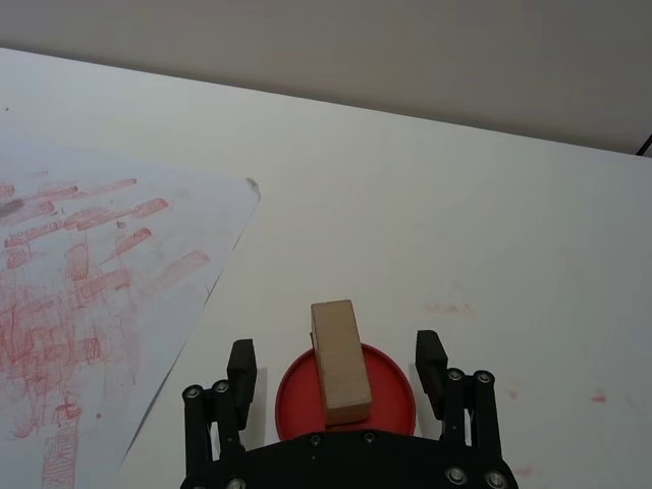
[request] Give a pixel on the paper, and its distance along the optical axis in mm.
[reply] (83, 295), 218 millimeters
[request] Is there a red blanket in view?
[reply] no
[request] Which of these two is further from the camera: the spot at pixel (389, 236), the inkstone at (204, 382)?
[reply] I can't spot any inkstone.
